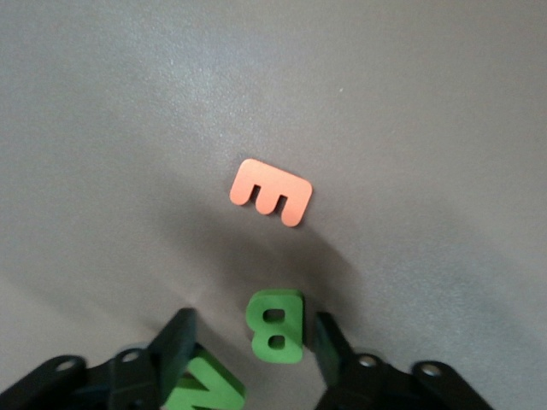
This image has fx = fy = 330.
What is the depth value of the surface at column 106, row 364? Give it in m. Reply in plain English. The surface at column 106, row 364 appears at a camera distance of 0.111 m.
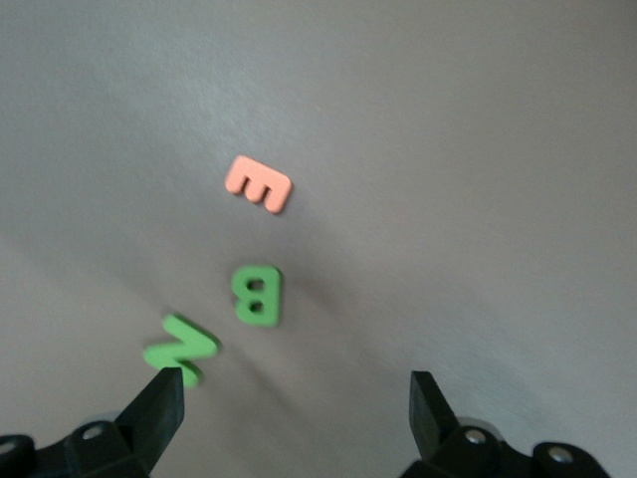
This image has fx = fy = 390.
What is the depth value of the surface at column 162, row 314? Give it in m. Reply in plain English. The surface at column 162, row 314 appears at a camera distance of 0.213 m.
